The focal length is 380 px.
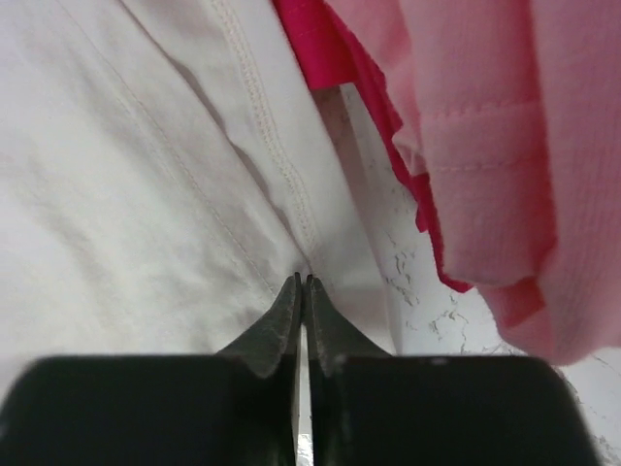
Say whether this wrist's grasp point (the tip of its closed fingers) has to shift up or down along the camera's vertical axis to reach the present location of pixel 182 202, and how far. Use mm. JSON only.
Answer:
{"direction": "up", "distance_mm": 33}

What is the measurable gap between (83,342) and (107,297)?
38 millimetres

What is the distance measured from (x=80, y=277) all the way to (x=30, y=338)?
0.211 ft

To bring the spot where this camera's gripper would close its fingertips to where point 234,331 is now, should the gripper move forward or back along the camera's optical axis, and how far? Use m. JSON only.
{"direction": "forward", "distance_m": 0.020}

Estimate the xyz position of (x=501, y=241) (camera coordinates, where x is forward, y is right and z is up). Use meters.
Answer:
(0.047, 0.024, -0.001)

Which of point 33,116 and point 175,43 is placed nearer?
point 175,43

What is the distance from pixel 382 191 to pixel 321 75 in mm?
47

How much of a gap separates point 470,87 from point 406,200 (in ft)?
0.299

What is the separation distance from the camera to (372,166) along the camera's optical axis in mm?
132

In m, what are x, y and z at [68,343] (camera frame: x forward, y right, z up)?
(0.198, -0.127, -0.058)

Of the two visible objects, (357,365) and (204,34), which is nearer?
(357,365)

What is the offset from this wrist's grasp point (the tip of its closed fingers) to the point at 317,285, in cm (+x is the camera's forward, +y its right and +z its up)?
(-1.6, 0.5, 0.3)

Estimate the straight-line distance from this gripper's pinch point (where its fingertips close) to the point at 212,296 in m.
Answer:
0.042

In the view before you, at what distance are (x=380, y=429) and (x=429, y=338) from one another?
13.4cm

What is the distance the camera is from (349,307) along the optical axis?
0.148 meters

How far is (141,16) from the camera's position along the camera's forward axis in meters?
0.124

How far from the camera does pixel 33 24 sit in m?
0.134

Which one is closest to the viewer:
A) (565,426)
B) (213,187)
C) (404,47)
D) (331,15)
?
(565,426)

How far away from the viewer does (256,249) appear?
0.149 m

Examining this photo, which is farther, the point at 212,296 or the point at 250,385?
the point at 212,296

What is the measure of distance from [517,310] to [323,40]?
0.082m

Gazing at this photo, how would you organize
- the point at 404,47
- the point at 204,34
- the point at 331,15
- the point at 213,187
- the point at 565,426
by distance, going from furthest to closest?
the point at 213,187, the point at 204,34, the point at 331,15, the point at 404,47, the point at 565,426

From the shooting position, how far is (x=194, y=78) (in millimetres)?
130

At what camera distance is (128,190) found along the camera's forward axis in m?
0.151

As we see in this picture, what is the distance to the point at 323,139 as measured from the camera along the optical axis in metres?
0.124

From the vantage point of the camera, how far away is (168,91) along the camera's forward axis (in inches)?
5.20

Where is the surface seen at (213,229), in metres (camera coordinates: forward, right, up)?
(0.150, -0.037, 0.002)
